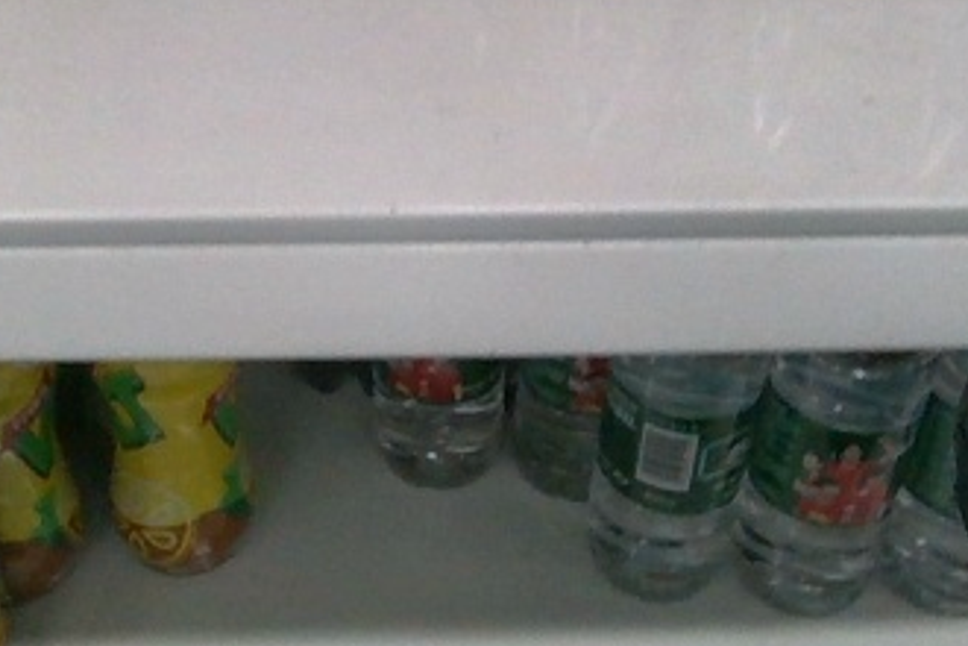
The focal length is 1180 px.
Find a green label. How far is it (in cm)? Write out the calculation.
Location: (822, 474)
Endpoints: (755, 443), (890, 492)
Span in the image = √((890 - 755)² + (492 - 443)²) = 144 px
Physical span ≈ 5.6 cm
Distance = focal length · physical span / span in the image = 1180 · 5.6 / 144 = 45.9 cm
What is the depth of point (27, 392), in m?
0.483
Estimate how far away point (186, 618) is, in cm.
53.5
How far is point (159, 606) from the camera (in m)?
0.539
